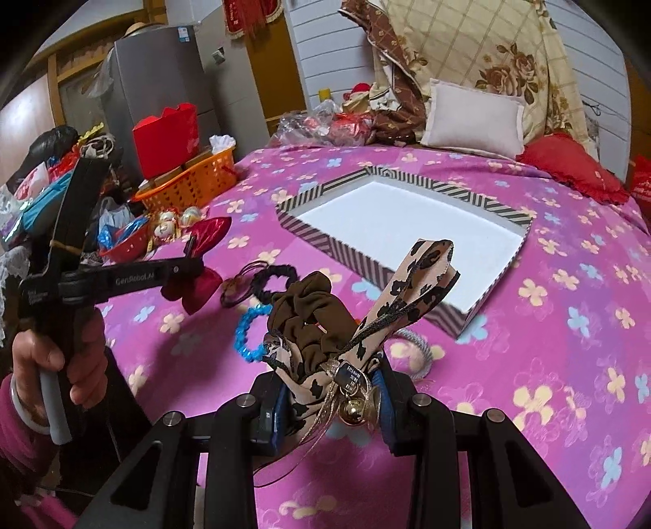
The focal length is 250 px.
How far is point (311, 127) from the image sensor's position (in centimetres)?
95.2

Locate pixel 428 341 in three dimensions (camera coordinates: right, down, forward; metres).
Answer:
(0.090, 0.047, 0.208)

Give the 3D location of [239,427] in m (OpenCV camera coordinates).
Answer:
(-0.026, 0.042, 0.064)

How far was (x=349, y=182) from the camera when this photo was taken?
453mm

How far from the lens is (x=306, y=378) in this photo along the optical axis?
0.10 m

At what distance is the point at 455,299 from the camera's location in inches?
9.18

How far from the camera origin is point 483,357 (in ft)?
0.60

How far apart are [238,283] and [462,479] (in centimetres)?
32.0

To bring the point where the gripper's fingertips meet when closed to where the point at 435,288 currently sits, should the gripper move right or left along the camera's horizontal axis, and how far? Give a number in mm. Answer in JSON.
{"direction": "right", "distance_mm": 46}

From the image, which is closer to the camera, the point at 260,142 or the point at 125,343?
the point at 125,343

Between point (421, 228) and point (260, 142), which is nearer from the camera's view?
point (421, 228)

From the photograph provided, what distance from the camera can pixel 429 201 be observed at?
15.06 inches

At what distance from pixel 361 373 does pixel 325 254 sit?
0.24 m

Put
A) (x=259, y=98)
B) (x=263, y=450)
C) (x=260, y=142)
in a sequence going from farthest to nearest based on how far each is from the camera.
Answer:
(x=260, y=142)
(x=259, y=98)
(x=263, y=450)

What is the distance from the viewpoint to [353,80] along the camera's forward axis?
0.94 meters

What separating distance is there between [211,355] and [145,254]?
419mm

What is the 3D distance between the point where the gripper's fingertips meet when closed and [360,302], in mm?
133

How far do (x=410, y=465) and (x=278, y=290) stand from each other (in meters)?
0.23

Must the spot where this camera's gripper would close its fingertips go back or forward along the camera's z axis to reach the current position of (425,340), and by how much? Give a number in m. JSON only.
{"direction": "forward", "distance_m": 0.080}

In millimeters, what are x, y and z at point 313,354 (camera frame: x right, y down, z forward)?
(-7, 30, 113)

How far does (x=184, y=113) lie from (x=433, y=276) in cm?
71.7

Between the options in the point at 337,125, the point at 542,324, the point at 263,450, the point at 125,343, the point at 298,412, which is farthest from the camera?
the point at 337,125

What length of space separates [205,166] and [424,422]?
723 mm

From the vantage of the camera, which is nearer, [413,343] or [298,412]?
[298,412]

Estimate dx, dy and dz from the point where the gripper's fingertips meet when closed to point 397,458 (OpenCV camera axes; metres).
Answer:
(0.048, 0.082, 0.013)

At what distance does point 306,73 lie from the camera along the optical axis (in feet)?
3.32

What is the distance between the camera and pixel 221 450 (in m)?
0.05
